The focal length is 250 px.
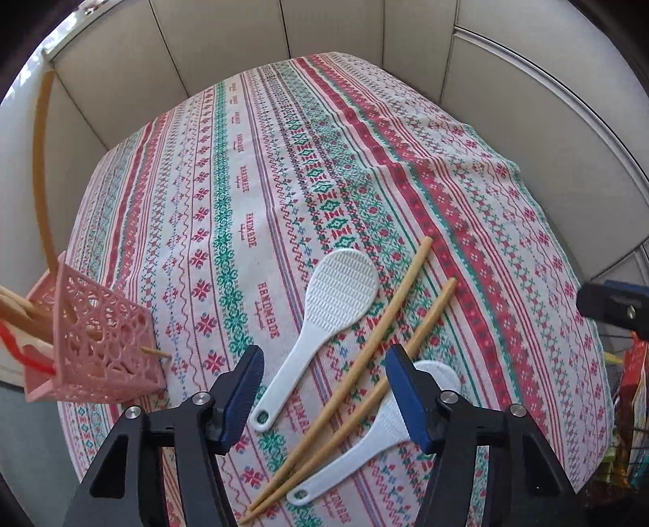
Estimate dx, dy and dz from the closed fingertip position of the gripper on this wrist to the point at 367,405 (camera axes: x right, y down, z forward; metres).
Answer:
(0.026, 0.040, 0.010)

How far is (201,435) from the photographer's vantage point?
0.057 metres

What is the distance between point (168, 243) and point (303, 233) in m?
0.135

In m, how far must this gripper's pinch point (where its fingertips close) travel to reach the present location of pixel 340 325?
0.033

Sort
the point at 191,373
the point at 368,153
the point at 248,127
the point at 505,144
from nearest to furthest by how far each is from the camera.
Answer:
the point at 191,373
the point at 368,153
the point at 248,127
the point at 505,144

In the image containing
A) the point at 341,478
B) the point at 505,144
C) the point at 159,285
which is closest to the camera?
the point at 341,478

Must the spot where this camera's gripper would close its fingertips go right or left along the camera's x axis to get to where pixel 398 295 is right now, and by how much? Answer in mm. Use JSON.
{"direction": "right", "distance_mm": 48}

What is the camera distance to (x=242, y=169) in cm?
23.2

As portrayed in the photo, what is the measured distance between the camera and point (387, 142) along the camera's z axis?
0.759 ft

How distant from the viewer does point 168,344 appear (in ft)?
0.541

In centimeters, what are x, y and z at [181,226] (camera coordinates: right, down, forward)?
(-14.2, -5.8, 21.2)

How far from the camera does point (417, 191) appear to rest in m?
0.198

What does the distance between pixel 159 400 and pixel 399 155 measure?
0.312m

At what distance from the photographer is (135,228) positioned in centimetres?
21.9

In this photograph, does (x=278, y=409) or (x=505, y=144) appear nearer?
(x=278, y=409)

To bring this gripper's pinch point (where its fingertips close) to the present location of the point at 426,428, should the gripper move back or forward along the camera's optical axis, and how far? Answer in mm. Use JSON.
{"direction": "back", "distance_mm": 65}

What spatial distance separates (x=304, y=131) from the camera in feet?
0.816

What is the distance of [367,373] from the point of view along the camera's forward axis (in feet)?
0.498

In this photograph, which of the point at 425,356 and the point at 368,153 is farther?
the point at 368,153

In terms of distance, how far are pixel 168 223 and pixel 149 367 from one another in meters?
0.147

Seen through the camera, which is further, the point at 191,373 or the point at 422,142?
the point at 422,142

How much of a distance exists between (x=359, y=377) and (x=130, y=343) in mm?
161

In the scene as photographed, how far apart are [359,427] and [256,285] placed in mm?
121

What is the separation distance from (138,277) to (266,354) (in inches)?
5.96

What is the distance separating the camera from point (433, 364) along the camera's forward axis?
0.463ft

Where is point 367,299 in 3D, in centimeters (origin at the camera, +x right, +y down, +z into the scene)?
(2.7, 1.0, 16.5)

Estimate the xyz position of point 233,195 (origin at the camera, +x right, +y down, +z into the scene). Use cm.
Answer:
(-8.9, -8.6, 21.8)
